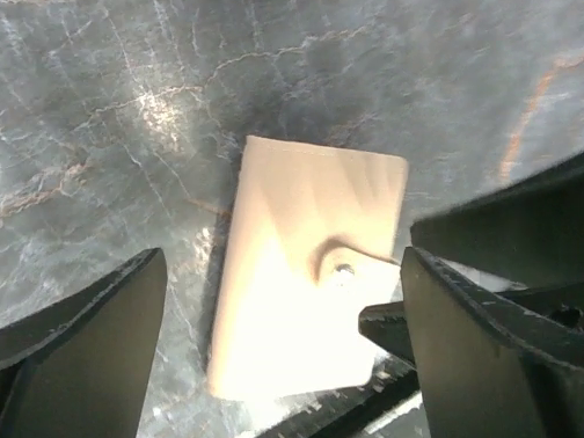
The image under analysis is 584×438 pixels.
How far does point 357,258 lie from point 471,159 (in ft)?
0.30

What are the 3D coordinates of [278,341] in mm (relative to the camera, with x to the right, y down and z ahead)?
(-6, 50, 209)

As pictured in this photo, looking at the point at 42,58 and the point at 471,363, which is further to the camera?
the point at 42,58

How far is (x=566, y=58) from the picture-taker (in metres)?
0.27

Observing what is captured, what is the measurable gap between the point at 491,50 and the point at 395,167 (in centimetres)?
8.8

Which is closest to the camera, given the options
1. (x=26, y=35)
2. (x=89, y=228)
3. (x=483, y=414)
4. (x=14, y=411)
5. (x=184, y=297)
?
(x=14, y=411)

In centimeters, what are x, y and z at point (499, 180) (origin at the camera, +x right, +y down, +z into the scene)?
(11.2, -2.1, 26.9)

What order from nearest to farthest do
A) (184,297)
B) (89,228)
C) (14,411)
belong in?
(14,411), (89,228), (184,297)

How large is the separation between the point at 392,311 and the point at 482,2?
6.46 inches

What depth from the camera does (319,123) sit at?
0.21 meters

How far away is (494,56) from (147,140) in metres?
0.17

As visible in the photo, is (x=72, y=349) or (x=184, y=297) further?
(x=184, y=297)

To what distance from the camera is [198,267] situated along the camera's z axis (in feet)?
0.66

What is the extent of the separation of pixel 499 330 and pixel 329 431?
0.647 feet

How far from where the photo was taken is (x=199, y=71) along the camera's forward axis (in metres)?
0.18

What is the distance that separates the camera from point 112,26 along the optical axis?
0.545 feet

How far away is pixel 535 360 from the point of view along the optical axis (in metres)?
0.07

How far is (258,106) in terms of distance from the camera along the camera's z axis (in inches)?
7.75

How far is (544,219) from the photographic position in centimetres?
16.2

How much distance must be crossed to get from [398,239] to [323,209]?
6.0 cm

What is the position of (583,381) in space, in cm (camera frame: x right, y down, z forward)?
(3.5, 2.0, 6.1)

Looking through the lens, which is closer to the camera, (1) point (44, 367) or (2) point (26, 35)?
(1) point (44, 367)

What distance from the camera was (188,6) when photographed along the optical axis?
0.17 m
